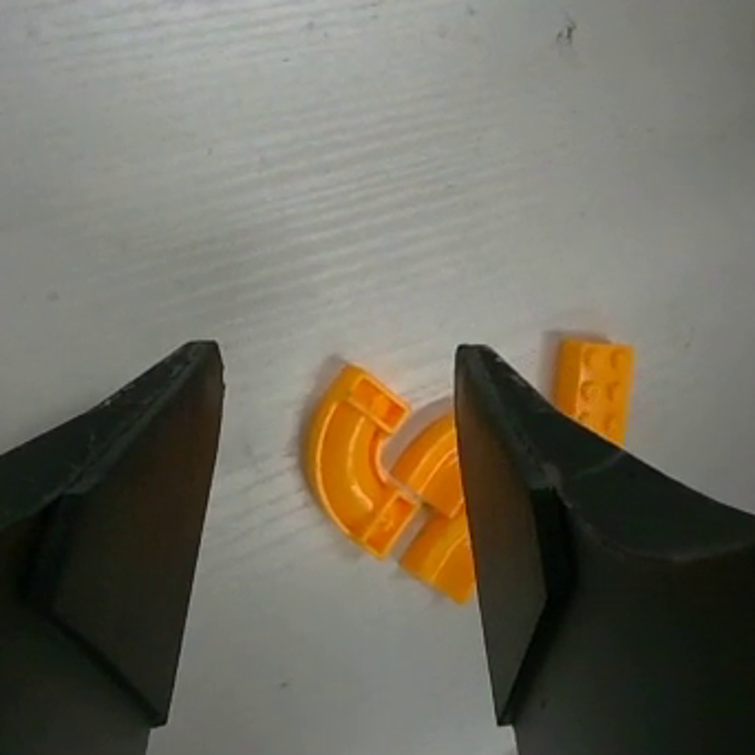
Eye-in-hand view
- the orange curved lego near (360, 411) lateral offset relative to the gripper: Right by 0.1 cm
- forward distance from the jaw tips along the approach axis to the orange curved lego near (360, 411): 1.5 cm
